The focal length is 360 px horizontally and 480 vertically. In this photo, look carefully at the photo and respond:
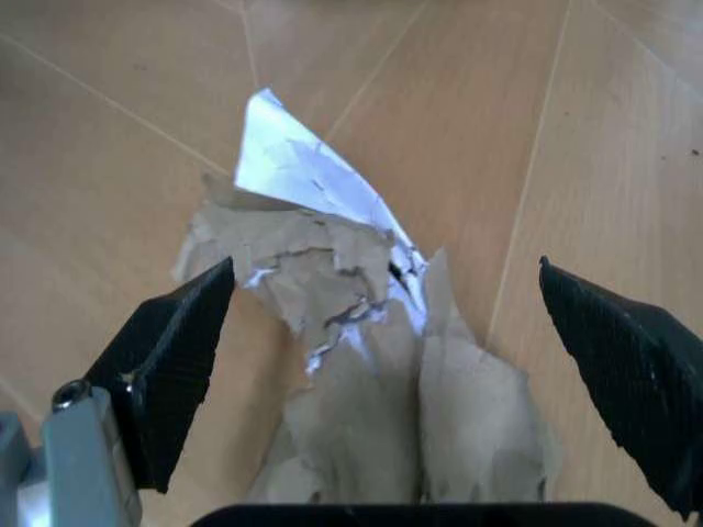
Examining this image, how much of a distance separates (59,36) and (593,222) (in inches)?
18.78

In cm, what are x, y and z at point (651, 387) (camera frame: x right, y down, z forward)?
(6.3, 1.9, 7.3)

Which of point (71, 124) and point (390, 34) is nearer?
point (71, 124)

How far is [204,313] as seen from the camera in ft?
0.317

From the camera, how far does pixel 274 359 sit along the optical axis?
20.2 centimetres

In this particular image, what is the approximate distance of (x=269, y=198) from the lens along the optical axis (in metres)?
0.188

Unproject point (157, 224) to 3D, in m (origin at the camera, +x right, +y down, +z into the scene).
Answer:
(-0.128, -0.021, 0.239)

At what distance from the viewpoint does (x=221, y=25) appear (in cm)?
35.3

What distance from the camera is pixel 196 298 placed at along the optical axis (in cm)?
9.2

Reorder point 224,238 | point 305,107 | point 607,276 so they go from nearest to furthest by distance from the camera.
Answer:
point 224,238, point 607,276, point 305,107

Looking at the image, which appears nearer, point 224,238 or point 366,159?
point 224,238

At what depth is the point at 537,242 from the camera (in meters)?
0.248

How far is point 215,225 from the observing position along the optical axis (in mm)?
187

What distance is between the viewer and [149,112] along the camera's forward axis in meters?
0.290

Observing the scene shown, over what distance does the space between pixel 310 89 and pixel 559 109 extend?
225mm

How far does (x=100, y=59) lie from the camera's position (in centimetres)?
31.8

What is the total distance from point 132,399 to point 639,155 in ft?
1.245

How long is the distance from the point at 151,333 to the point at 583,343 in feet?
0.357

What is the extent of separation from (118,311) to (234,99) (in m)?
0.161

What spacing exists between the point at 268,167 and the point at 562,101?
287 millimetres

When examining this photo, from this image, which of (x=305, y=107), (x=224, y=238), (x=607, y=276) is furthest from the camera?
(x=305, y=107)

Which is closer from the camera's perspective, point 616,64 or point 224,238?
point 224,238

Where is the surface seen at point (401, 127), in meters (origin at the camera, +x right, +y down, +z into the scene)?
(0.044, -0.086, 0.295)
